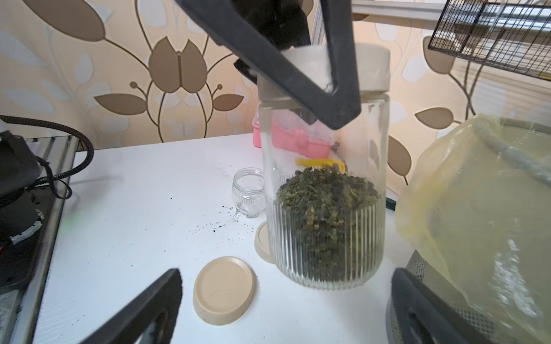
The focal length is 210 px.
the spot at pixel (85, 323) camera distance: 280 mm
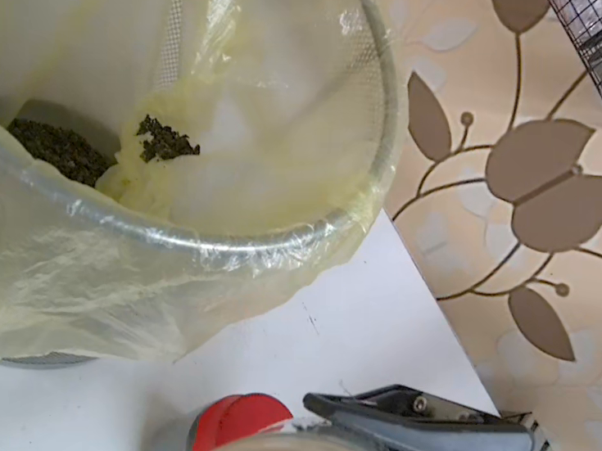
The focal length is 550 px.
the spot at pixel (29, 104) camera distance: 419 mm
